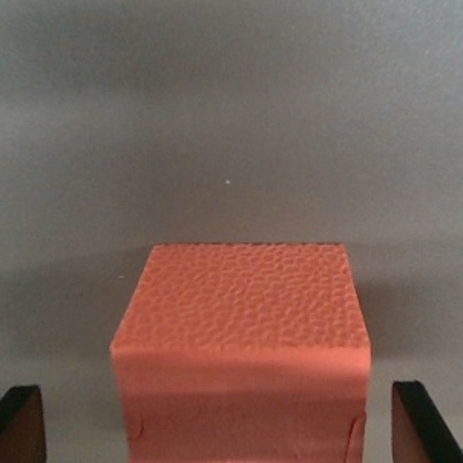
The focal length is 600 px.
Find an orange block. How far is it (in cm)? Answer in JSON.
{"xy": [242, 345], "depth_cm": 13.0}
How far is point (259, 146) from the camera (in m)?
0.17
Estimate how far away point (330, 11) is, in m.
0.15
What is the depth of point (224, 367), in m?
0.13
